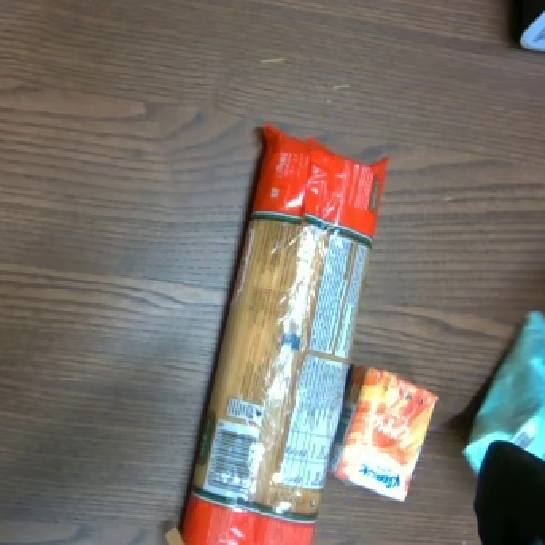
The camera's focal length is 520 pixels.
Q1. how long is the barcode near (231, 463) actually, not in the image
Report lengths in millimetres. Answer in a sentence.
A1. At full length, the barcode near (231, 463) measures close to 43 millimetres.

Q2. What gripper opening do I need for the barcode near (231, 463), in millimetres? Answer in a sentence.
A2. The barcode near (231, 463) is approximately 26 millimetres in width.

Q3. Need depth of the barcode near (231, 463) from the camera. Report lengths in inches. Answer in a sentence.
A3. From where the picture was taken, the barcode near (231, 463) is about 12.4 inches away.

